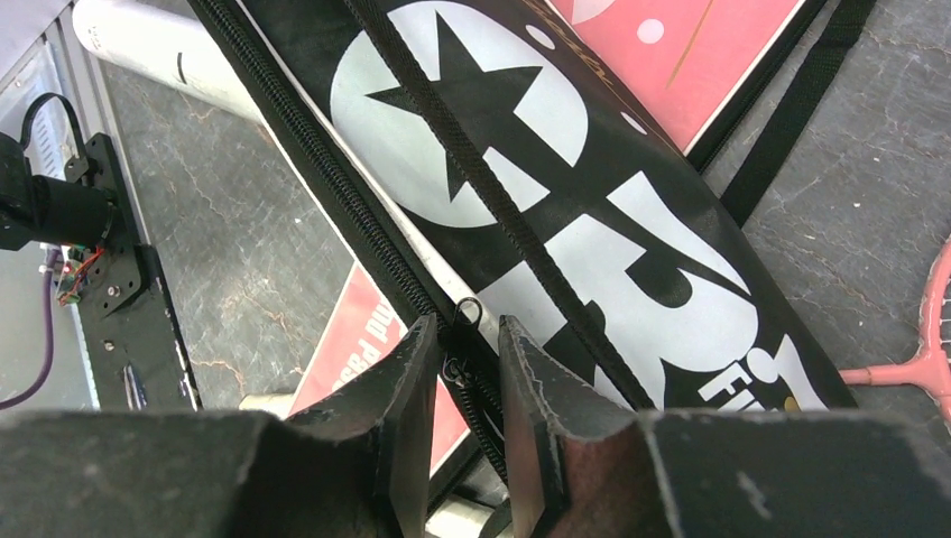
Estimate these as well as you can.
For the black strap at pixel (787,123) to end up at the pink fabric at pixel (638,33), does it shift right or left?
Left
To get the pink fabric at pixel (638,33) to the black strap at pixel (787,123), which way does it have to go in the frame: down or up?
Down
